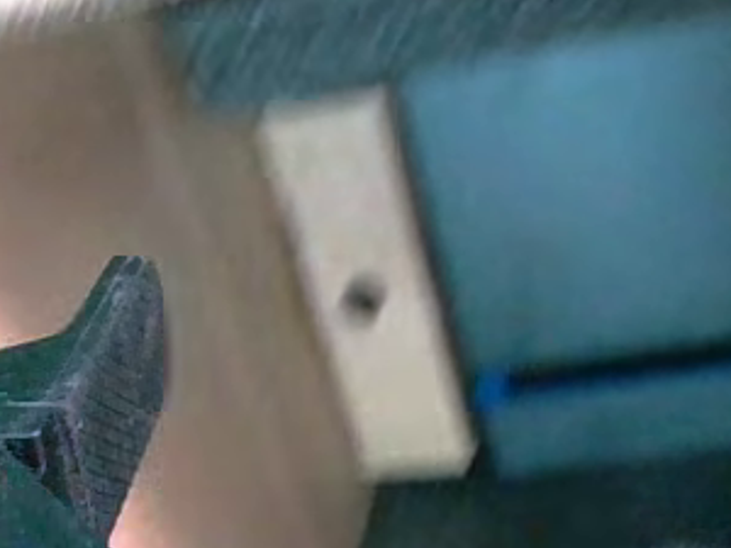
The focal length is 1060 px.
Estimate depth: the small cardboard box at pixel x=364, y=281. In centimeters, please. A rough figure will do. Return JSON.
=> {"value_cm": 47}
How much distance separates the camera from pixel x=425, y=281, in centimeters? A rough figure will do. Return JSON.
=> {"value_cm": 48}
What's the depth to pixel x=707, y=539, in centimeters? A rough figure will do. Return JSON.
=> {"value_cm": 43}
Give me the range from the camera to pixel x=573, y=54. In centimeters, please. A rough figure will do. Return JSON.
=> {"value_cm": 44}
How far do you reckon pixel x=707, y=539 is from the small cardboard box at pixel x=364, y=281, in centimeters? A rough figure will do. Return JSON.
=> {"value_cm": 18}
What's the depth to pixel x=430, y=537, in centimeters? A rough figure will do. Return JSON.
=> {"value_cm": 48}
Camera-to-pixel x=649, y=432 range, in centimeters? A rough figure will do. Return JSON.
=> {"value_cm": 47}
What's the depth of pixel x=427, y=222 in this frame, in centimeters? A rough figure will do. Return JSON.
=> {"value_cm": 48}
